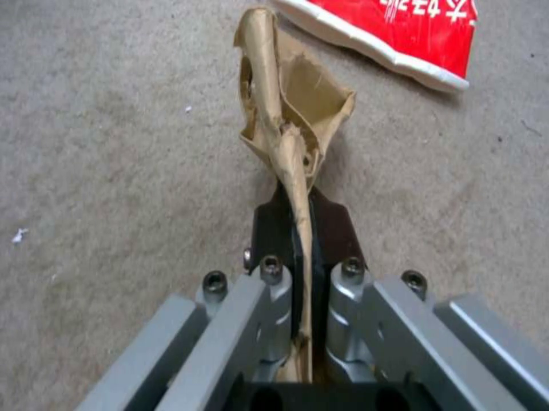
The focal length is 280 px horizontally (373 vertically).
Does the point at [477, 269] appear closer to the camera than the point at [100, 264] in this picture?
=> nope
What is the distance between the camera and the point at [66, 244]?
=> about 145 mm
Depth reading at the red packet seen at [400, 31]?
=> about 211 mm
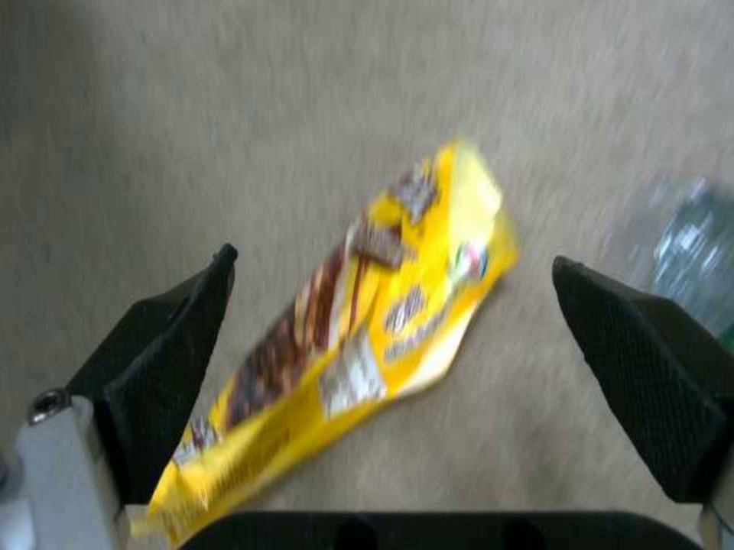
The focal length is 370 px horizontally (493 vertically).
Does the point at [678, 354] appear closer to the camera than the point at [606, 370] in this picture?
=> yep
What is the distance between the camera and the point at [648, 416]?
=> about 83 mm
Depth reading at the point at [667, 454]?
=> about 79 mm
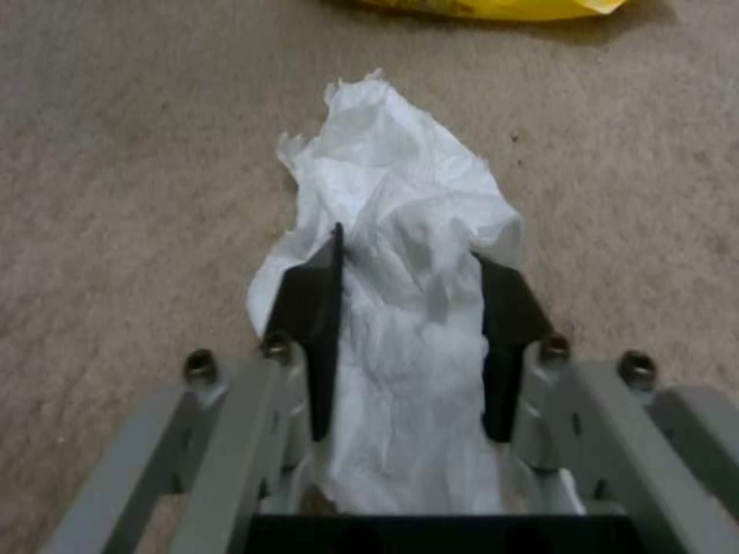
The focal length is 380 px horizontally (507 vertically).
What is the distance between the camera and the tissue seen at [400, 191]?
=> about 114 mm
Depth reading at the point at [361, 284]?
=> about 114 mm
